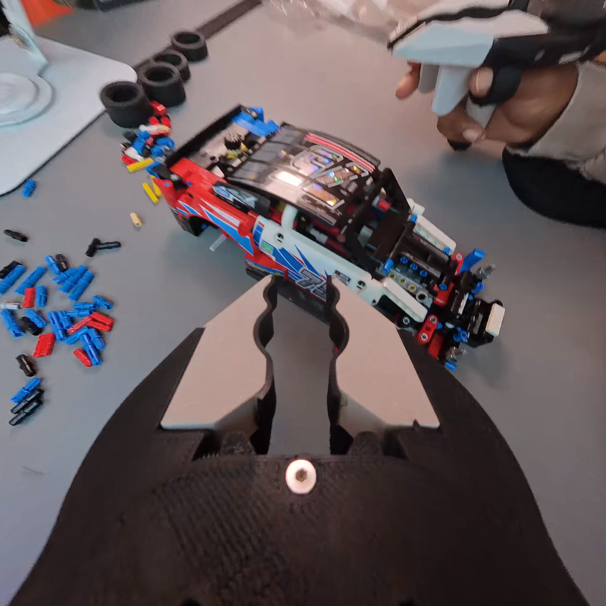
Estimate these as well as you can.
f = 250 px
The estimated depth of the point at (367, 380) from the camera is 75 mm.
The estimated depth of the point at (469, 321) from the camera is 197 mm.
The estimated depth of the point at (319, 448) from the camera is 166 mm.
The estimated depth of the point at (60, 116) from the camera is 257 mm.
